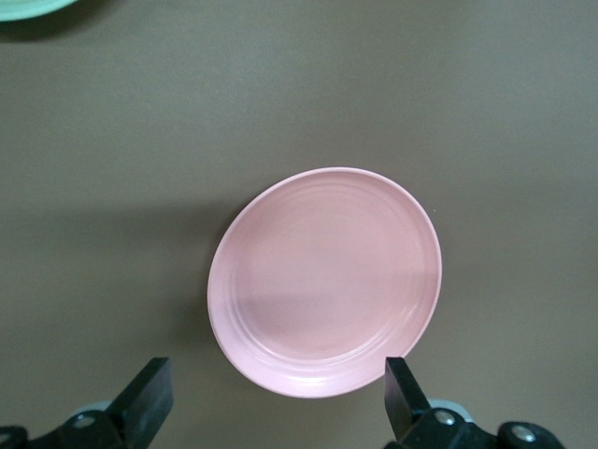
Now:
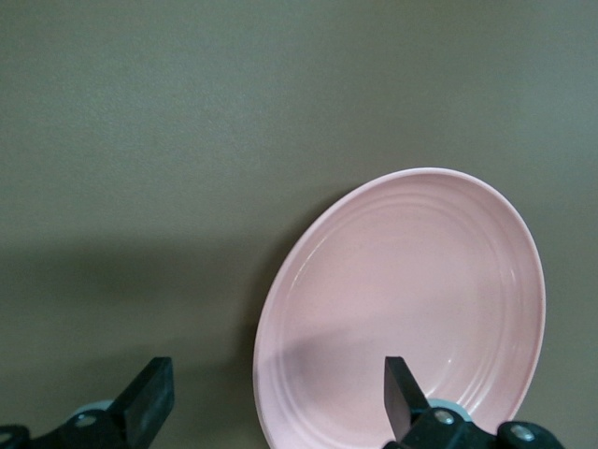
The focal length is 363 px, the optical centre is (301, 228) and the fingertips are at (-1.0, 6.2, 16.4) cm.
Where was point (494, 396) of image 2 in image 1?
[399, 336]
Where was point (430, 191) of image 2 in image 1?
[352, 183]
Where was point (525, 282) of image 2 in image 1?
[428, 262]
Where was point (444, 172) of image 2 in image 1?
[364, 173]
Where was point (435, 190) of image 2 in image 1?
[356, 183]
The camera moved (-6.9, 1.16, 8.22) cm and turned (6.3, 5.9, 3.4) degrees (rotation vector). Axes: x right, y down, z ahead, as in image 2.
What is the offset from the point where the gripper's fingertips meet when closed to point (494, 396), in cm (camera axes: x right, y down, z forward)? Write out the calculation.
Same point in image 1: (399, 336)
Lens distortion: small
Corrected for the turn = (399, 336) rotated by (-6.3, -5.9, -3.4) degrees = (370, 373)
Disparity in x = 370 - 494 = -124 px
Pixels from centre = 370 - 301 = 69 px
Depth = (focal length × move right - pixels from centre × move ahead) / disparity = (363 × (-6.9) - 69 × 8.22) / (-124) = (-2504.7 - 567.18) / (-124) = -3071.88 / (-124) = 24.8 cm
Right of the camera ≈ 13.3 cm
Down from the camera ≈ 11.6 cm
From the fingertips = (right, down, depth) - fingertips = (13.3, 11.6, 24.8) - (-1.0, 6.2, 16.4) = (14.3, 5.4, 8.4) cm
Would the fingertips close on that exact spot? no
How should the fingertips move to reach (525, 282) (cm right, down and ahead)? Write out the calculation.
Same point in image 1: (428, 262)
Lens distortion: small
Corrected for the turn = (428, 262) rotated by (-6.3, -5.9, -3.4) degrees = (392, 295)
Disparity in x = 392 - 525 = -133 px
Pixels from centre = 392 - 301 = 91 px
Depth = (focal length × move right - pixels from centre × move ahead) / disparity = (363 × (-6.9) - 91 × 8.22) / (-133) = (-2504.7 - 748.02) / (-133) = -3252.72 / (-133) = 24.5 cm
Right of the camera ≈ 15.3 cm
Down from the camera ≈ 3.7 cm
From the fingertips = (right, down, depth) - fingertips = (15.3, 3.7, 24.5) - (-1.0, 6.2, 16.4) = (16.3, -2.5, 8.1) cm
Would the fingertips close on that exact spot? no
